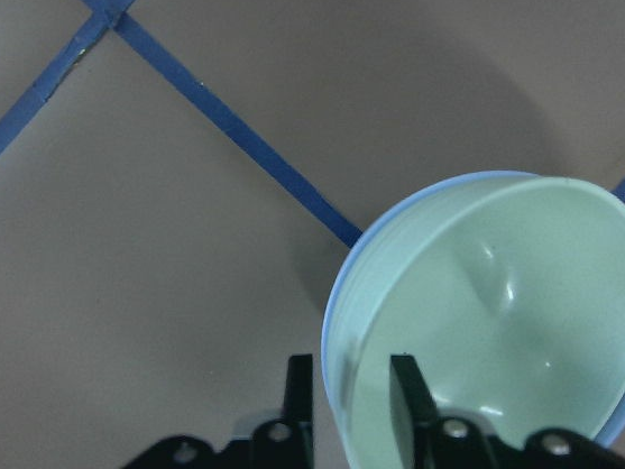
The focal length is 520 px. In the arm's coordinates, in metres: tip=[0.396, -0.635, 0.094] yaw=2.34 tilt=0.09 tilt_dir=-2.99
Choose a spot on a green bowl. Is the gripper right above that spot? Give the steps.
Green bowl: pixel (508, 278)
Spot straight below the gripper: (344, 363)
Offset right in the picture: about 0.080 m
Offset up in the picture: about 0.018 m
Picture right, in the arm's axes = (cos(yaw), sin(yaw)) = (cos(2.34), sin(2.34)) = (-0.696, 0.718)
Picture up, in the arm's axes = (-sin(yaw), cos(yaw)) = (-0.718, -0.696)
Move = offset right * picture right + offset up * picture up = 0.080 * (-0.696, 0.718) + 0.018 * (-0.718, -0.696) = (-0.069, 0.045) m
Target = tip + move = (0.396, -0.635) + (-0.069, 0.045) = (0.327, -0.590) m
Distance to move = sqrt((-0.069)^2 + 0.045^2) = 0.082 m
Lined up (within 0.02 m)? 0.082 >= 0.02, so no
